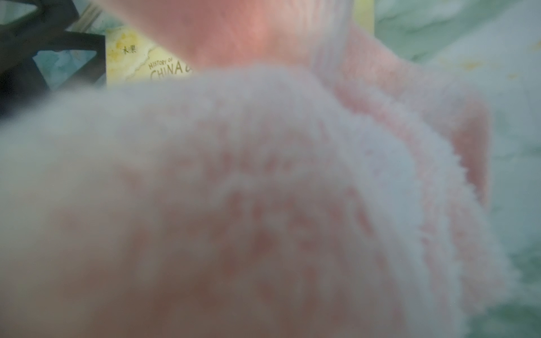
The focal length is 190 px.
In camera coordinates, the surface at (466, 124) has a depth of 7.2 cm.
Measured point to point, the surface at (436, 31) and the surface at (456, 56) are 1.3 cm apart.
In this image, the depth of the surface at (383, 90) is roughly 7.9 cm.
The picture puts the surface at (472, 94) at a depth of 7.2 cm.
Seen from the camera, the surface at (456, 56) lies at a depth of 7.7 cm.
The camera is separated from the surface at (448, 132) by 7.4 cm.
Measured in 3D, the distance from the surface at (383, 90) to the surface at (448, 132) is 2.9 cm.
